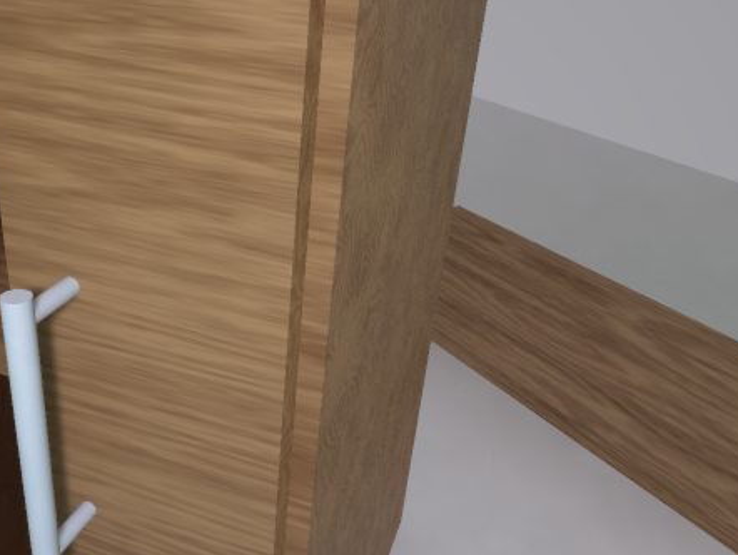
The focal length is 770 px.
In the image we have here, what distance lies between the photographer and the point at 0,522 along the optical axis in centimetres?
49.6

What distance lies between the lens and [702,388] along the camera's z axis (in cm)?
70.6

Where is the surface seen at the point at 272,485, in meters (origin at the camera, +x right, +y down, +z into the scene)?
(-0.037, 0.080, 0.291)

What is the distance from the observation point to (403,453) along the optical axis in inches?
23.33

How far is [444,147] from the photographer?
0.458 m

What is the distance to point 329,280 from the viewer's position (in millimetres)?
265

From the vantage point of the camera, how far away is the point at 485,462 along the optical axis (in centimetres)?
78.1

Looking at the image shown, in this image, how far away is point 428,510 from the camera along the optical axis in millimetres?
709

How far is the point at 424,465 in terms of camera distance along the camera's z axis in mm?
765

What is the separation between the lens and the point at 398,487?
609 mm
